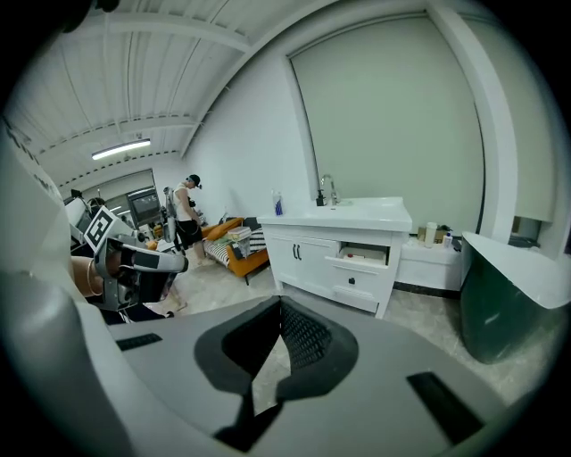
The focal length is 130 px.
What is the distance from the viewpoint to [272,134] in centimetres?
124.1

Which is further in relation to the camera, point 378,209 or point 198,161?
point 198,161

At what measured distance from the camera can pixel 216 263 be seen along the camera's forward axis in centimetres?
212.5

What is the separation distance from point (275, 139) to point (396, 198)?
123.2 centimetres

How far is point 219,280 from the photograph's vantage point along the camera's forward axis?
165.2 cm

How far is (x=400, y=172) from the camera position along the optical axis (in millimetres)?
826

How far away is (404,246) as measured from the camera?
85.6cm

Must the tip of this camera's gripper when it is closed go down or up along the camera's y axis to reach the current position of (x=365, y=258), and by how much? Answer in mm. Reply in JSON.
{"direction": "down", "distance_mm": 112}

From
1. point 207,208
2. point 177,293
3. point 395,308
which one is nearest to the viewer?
point 395,308

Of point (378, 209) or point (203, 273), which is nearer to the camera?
point (378, 209)

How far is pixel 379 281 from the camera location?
0.496 metres

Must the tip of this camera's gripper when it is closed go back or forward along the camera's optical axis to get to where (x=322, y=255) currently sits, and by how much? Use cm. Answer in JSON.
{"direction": "forward", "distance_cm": 73.4}

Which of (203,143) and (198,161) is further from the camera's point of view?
(198,161)

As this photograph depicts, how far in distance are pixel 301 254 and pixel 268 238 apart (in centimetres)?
31.7

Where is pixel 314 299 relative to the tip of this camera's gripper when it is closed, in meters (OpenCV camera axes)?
(0.287, 0.577, 1.031)

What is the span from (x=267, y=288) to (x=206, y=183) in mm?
2623

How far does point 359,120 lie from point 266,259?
1.734 m

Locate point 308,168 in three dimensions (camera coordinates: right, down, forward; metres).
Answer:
(0.231, -0.588, 1.199)

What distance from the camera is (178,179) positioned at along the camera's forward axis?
3.352 m

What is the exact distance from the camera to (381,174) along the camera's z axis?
36.50 inches

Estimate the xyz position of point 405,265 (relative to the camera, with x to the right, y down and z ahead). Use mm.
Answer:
(1008, 291, 877)

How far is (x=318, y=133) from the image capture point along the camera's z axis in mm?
1111

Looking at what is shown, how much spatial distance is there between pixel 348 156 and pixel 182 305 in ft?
7.676

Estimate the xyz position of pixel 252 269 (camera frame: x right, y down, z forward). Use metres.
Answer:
(-0.360, 0.452, 1.521)

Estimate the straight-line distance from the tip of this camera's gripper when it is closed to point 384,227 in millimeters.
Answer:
607

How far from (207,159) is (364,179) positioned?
2.777 meters

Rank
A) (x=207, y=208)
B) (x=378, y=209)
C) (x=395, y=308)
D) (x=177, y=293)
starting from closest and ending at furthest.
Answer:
(x=378, y=209)
(x=395, y=308)
(x=177, y=293)
(x=207, y=208)
